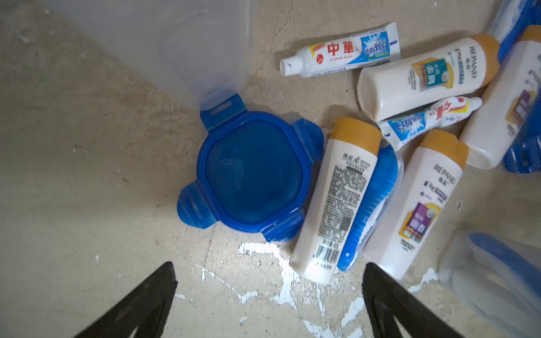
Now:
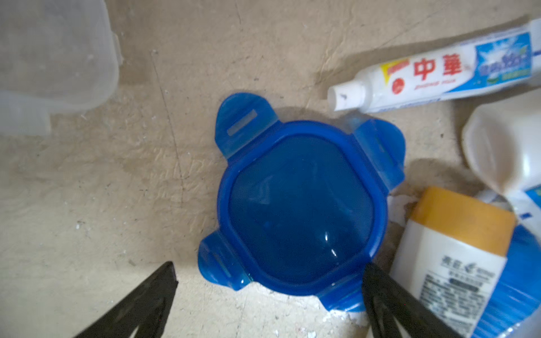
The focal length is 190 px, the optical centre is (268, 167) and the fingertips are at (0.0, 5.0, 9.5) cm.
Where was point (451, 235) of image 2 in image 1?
[347, 141]
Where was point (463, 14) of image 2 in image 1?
[356, 17]
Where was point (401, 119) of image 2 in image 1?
[324, 81]
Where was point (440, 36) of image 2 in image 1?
[344, 31]
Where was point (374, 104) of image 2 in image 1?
[307, 71]
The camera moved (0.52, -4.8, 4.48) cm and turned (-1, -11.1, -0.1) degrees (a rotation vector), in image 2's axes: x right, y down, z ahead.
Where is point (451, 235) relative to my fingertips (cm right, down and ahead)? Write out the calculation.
Same point in image 1: (347, 141)
Lens distortion: small
Corrected for the turn = (347, 141) rotated by (1, 11.1, 0.1) degrees = (395, 135)
Shift in y = 135 - 235 = -100 px
Pixels from centre = 135 - 167 = -32 px
Depth = (focal length * move down - pixels from centre * move ahead) / shift = (190 * (-4.8) - (-32) * 4.48) / (-100) = (-912 - (-143.36)) / (-100) = -768.64 / (-100) = 7.7 cm
Right of the camera: about 7.4 cm
Down from the camera: about 2.6 cm
Offset = (right, down, depth) - fingertips = (7.4, 2.6, 7.7) - (0.0, 5.0, 9.5) = (7.4, -2.4, -1.8) cm
Would closing now pinch that exact spot? no
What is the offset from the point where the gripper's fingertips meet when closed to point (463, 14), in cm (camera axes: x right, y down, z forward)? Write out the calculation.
Same point in image 1: (356, 17)
Lens distortion: small
Corrected for the turn = (356, 17) rotated by (1, 11.1, 0.1) degrees = (408, -7)
Shift in x = 408 - 463 = -55 px
Pixels from centre = 408 - 268 = 140 px
Depth = (focal length * move right - pixels from centre * move ahead) / shift = (190 * 0.52 - 140 * 4.48) / (-55) = (98.8 - 627.2) / (-55) = -528.4 / (-55) = 9.6 cm
Right of the camera: about 9.9 cm
Down from the camera: about -7.2 cm
Offset = (right, down, depth) - fingertips = (9.9, -7.2, 9.6) - (0.0, 5.0, 9.5) = (9.9, -12.2, 0.1) cm
Would closing now pinch that exact spot? no
